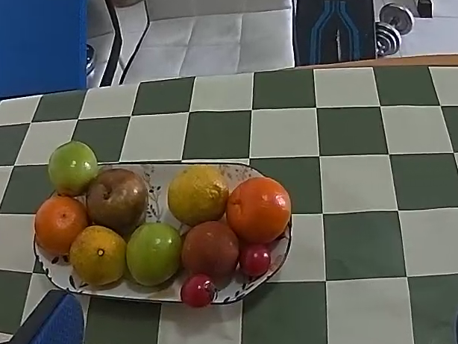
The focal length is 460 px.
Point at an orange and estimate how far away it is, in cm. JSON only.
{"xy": [256, 208], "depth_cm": 42.0}
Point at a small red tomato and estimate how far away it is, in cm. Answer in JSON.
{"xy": [198, 292], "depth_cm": 38.4}
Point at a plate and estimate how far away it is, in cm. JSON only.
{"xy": [157, 174], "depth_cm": 50.0}
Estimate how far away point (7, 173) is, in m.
0.547
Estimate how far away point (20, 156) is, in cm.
56.3
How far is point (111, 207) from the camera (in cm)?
43.1
